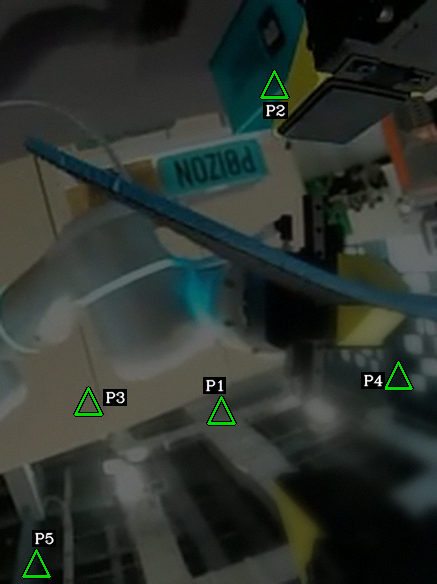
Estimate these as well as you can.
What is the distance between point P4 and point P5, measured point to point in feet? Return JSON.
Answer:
{"answer_ft": 22.5}
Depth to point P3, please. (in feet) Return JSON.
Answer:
{"answer_ft": 7.3}
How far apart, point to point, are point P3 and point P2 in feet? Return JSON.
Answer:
{"answer_ft": 6.5}
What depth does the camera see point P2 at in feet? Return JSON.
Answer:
{"answer_ft": 1.9}
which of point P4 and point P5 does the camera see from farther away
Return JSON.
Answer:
{"answer": "point P4"}
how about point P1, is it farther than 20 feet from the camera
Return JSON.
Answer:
{"answer": true}
